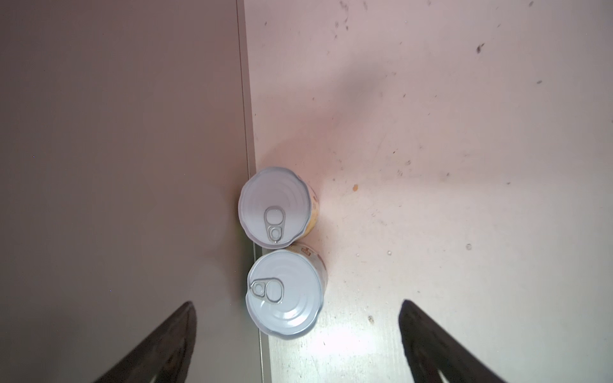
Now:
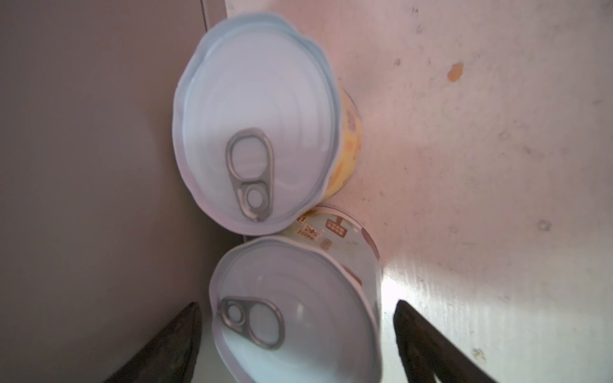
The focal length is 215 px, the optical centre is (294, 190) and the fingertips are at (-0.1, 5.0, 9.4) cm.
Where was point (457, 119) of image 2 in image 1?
[356, 206]
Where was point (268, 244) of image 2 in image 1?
[279, 252]
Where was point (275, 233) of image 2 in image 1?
[283, 248]
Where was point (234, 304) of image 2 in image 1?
[259, 283]
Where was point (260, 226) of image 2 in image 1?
[277, 244]
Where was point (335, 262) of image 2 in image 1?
[306, 259]
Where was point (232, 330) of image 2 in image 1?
[256, 296]
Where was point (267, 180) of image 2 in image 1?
[281, 226]
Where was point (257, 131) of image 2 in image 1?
[279, 206]
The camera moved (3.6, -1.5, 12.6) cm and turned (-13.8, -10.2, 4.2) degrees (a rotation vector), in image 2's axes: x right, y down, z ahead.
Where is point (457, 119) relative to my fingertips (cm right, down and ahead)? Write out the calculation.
Match in image 1: (356, 206)
Lens distortion: small
Corrected for the turn = (356, 206) rotated by (13.8, 10.2, -4.2) degrees = (401, 146)
Shift in x = 401 - 457 = -56 px
Pixels from centre = 401 - 294 = 107 px
Depth = (focal length × move right - pixels from centre × move ahead) / shift = (215 × 3.6 - 107 × 12.6) / (-56) = (774 - 1348.2) / (-56) = -574.2 / (-56) = 10.3 cm
Right of the camera ≈ 7.9 cm
Down from the camera ≈ -3.2 cm
Offset = (right, down, depth) - fingertips = (7.9, -3.2, 10.3) - (-0.1, 5.0, 9.4) = (8.0, -8.2, 0.9) cm
If I closed now, would that point be between the fingertips? no
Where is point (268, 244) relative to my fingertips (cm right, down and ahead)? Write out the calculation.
Match in image 1: (279, 252)
Lens distortion: small
Corrected for the turn = (279, 252) rotated by (13.8, 10.2, -4.2) degrees = (320, 198)
Shift in x = 320 - 268 = 52 px
Pixels from centre = 320 - 294 = 26 px
Depth = (focal length × move right - pixels from centre × move ahead) / shift = (215 × 3.6 - 26 × 12.6) / 52 = (774 - 327.6) / 52 = 446.4 / 52 = 8.6 cm
Right of the camera ≈ -1.0 cm
Down from the camera ≈ 2.0 cm
Offset = (right, down, depth) - fingertips = (-1.0, 2.0, 8.6) - (-0.1, 5.0, 9.4) = (-0.9, -3.0, -0.8) cm
If I closed now, would that point be between the fingertips? no
